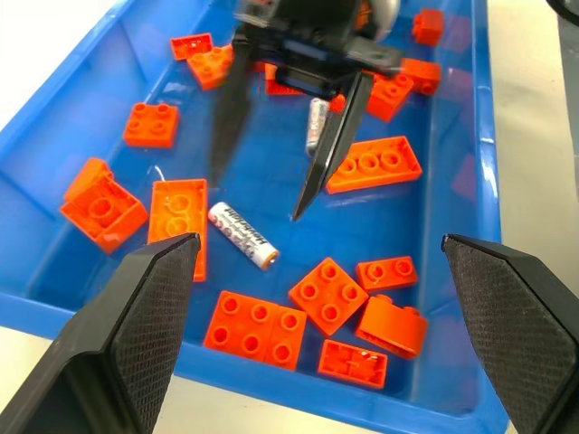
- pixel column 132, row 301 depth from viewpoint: 65 millimeters
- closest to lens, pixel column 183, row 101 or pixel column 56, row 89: pixel column 56, row 89
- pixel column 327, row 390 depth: 120 millimeters
